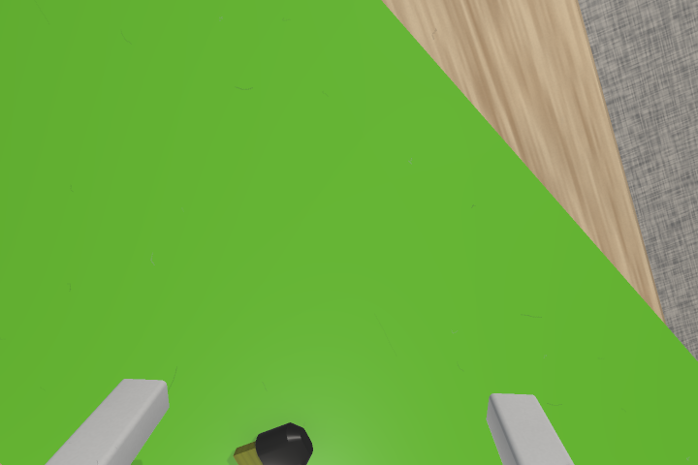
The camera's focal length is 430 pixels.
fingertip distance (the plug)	14 cm
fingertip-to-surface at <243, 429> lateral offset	left by 6 cm
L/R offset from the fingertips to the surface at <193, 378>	left by 9 cm
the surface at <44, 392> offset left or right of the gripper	left by 18 cm
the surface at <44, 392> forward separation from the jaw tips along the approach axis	11 cm
